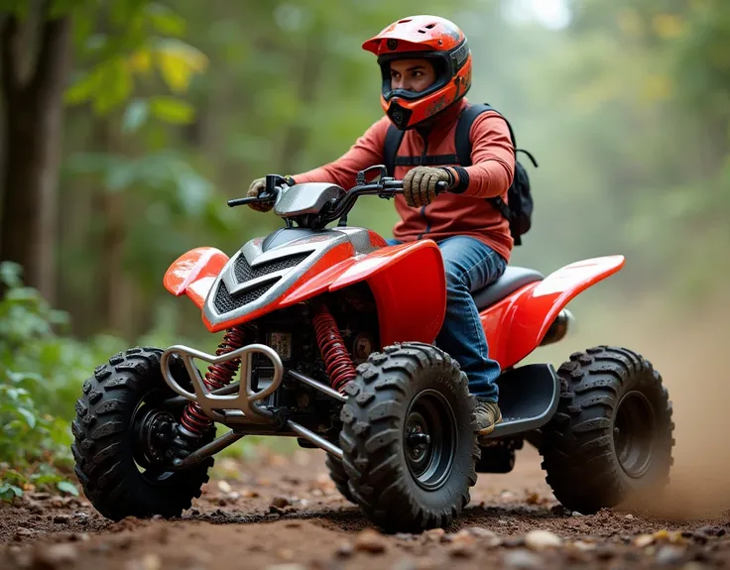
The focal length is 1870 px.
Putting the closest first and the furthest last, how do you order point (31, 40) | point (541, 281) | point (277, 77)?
point (541, 281)
point (31, 40)
point (277, 77)

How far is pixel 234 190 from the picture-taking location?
3779 centimetres

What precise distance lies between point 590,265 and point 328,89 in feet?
84.3

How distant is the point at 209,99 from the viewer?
118 feet

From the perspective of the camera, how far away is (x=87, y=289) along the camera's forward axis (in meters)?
39.2

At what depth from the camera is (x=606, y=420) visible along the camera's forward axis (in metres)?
10.5

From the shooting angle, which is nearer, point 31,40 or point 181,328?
point 31,40

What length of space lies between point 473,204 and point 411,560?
13.7 ft

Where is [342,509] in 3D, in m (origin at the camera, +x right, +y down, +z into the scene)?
(-0.14, 1.39, 11.62)

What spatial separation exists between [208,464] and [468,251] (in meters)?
1.80

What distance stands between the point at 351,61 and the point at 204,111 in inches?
142

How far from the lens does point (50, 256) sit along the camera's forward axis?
2032cm

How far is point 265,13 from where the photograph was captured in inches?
1344

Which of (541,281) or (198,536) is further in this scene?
(541,281)

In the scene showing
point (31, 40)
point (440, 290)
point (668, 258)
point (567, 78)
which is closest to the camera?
point (440, 290)

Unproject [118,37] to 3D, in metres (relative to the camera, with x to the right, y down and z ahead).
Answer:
(-2.45, -2.46, 18.58)

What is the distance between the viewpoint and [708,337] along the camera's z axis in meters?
37.9

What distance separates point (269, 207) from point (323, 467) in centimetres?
959

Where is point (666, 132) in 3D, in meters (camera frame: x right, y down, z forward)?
(8.09, -4.11, 50.27)

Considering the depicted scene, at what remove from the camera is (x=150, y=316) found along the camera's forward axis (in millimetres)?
38521

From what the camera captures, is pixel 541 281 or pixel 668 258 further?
pixel 668 258

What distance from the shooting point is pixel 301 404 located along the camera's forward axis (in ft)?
29.9

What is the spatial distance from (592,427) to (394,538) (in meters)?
2.90
